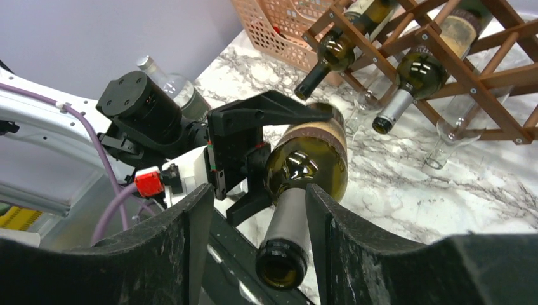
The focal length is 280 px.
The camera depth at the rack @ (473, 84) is 37 cm.
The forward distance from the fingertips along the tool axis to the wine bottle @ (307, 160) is 6 cm.
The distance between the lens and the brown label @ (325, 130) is 25 cm.
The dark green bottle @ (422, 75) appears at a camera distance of 41 cm.
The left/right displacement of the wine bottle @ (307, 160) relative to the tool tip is 4 cm right.
